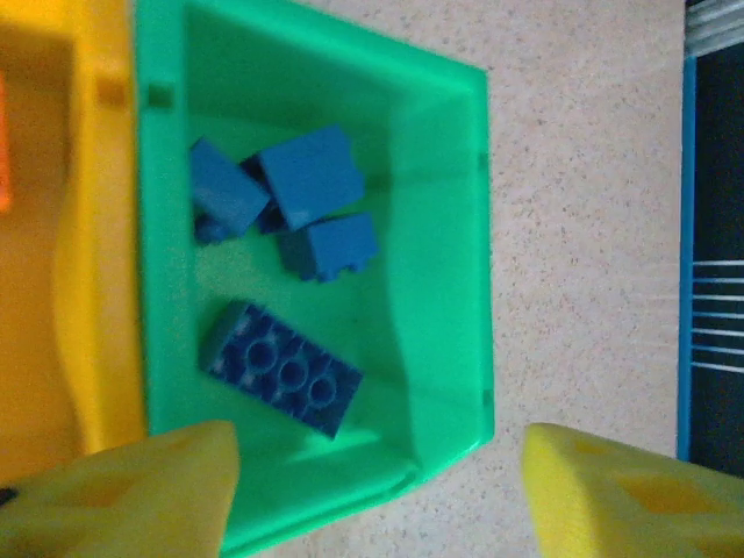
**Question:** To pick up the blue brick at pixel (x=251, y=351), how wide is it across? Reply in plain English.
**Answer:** Approximately 3.0 cm.

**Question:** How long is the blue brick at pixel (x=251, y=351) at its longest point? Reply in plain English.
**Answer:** It's 6.6 cm long.

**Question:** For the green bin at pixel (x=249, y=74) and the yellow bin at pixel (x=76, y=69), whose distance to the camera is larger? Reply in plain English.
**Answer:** The green bin is further.

